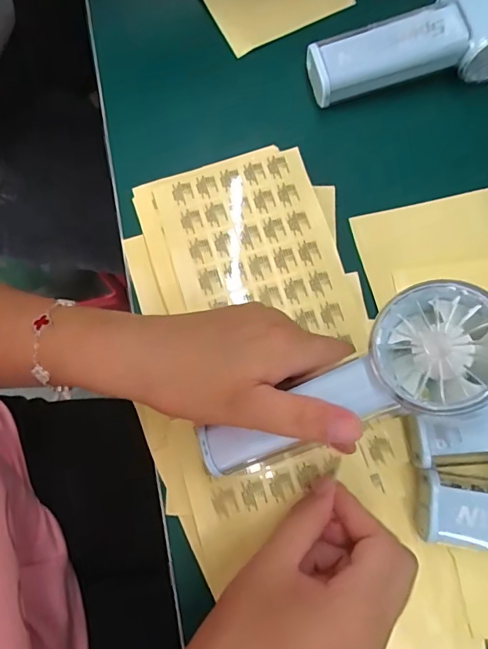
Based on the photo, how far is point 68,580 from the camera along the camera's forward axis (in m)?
0.359

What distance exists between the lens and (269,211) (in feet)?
1.014

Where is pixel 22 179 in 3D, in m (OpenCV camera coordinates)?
(-0.238, -0.156, 0.490)

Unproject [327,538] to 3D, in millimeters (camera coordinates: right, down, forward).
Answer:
(45, 115, 253)

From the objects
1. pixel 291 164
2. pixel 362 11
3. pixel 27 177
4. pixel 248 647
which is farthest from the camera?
pixel 27 177

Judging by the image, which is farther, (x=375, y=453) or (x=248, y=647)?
(x=375, y=453)

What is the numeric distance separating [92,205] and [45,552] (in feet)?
1.111

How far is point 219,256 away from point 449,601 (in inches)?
9.70

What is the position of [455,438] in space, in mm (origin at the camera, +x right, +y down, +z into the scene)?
(117, 63, 261)

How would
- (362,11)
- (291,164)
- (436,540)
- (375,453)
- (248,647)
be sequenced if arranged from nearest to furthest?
(248,647) < (436,540) < (375,453) < (291,164) < (362,11)

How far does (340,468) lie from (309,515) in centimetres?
4.2

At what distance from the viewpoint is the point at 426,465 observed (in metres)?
0.269

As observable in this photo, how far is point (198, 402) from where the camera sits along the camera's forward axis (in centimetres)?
21.3

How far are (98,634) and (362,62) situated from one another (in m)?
0.515

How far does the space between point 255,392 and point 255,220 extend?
0.140m

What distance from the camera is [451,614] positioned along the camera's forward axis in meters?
0.275

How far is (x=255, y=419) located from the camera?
209 mm

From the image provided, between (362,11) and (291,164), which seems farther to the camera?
(362,11)

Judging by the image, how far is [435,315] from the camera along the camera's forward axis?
0.196 metres

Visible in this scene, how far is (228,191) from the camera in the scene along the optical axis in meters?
0.312

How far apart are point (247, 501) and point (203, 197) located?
0.195 metres

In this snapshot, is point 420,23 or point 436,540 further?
point 420,23

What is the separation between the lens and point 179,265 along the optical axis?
0.303 metres
